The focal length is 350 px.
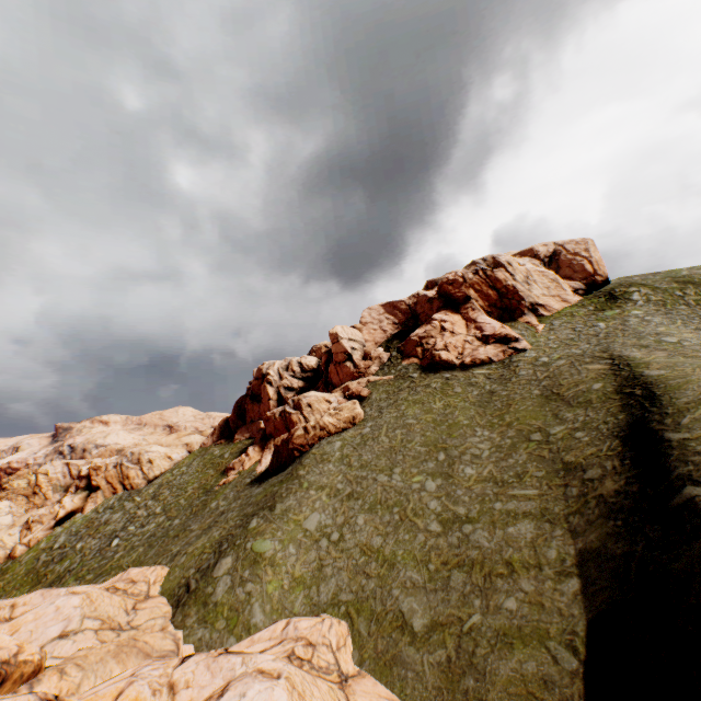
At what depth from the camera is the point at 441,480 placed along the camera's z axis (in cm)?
2545

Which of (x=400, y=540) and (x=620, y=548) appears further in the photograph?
(x=400, y=540)

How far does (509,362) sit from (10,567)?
212 feet

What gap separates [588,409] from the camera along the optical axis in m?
25.4

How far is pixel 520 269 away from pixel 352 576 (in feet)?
153

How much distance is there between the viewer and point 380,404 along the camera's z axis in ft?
128

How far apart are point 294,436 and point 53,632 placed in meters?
20.6

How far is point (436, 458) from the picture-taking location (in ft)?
91.9

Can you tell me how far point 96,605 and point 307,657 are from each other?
45.1ft

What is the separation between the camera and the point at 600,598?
13.5m

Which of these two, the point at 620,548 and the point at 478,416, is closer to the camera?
the point at 620,548

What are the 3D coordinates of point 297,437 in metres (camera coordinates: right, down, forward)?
(-5.36, 8.79, 35.38)

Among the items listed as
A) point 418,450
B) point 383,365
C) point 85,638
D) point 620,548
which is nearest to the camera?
point 620,548

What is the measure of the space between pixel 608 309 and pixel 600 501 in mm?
34529

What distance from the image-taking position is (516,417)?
29219 millimetres

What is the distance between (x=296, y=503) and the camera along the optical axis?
27141 mm

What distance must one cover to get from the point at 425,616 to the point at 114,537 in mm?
40473

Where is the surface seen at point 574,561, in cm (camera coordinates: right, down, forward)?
(1017, 957, 1591)

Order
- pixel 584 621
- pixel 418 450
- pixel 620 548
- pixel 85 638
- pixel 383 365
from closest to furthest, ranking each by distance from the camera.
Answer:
1. pixel 584 621
2. pixel 620 548
3. pixel 85 638
4. pixel 418 450
5. pixel 383 365

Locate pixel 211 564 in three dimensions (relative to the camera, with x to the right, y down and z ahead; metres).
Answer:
(-9.46, 14.61, 23.92)

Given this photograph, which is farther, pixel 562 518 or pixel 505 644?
pixel 562 518

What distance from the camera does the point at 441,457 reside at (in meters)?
27.9

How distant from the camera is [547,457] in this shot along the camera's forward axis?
76.5 ft
